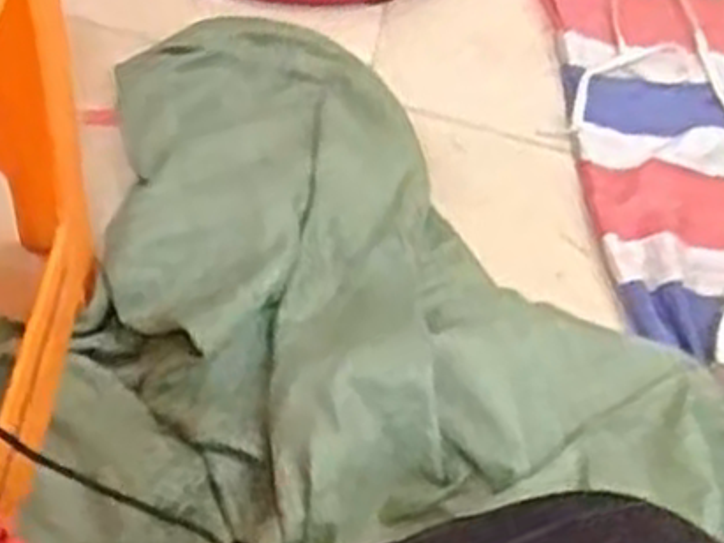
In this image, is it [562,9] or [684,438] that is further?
[562,9]

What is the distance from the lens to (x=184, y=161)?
3.218 feet

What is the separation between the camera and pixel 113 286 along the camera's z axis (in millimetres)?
893

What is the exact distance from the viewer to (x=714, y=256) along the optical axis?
107.0cm

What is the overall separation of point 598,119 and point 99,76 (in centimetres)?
44.8

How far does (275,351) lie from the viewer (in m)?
0.908

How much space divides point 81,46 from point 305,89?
22.5cm

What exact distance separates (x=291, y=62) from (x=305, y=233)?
212 millimetres

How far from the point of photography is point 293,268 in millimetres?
930

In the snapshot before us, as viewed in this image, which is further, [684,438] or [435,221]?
[435,221]

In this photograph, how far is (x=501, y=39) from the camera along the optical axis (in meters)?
1.196

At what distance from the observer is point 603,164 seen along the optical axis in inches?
43.78

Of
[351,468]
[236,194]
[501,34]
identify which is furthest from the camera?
[501,34]

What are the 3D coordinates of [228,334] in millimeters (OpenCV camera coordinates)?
(-97, 45, 885)

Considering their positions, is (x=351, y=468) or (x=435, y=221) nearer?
(x=351, y=468)

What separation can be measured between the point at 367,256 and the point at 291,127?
134 millimetres

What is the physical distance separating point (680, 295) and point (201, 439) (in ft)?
1.363

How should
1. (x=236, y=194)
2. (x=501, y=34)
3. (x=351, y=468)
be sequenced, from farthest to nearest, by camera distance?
(x=501, y=34) > (x=236, y=194) > (x=351, y=468)

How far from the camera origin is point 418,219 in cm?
101.1

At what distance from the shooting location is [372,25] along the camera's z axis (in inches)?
46.50

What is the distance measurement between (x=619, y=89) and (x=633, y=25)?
0.301 ft

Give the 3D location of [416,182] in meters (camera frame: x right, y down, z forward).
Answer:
(0.043, -0.074, 1.031)

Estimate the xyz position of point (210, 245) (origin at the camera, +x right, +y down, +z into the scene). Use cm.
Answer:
(-11.4, -1.9, 92.4)
